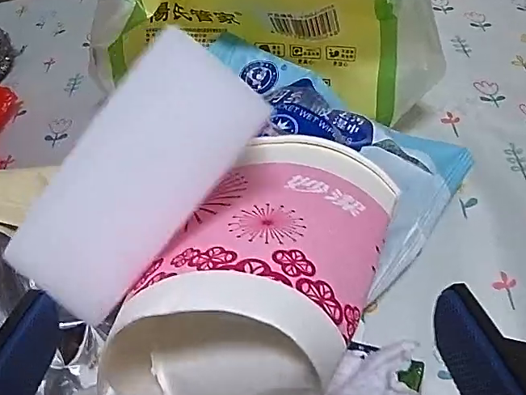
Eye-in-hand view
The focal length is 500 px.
If a spotlight sweeping sideways lit the blue wipes packet at (326, 118) first and then the white foam block at (149, 175), which way was it moving, right or left? left
If you moved straight from the lens to each object at the same pace, which trip, to the yellow-green packet at (270, 21) or the pink-and-white paper cup, would be slower? the yellow-green packet
To increase the gap between the pink-and-white paper cup and the white foam block at (149, 175) by moving only the pink-and-white paper cup, do I sweep it left or right in the image? right
Taking image rows numbered from the bottom, is the row of the white foam block at (149, 175) minus the row of the yellow-green packet at (270, 21) positive or negative? negative
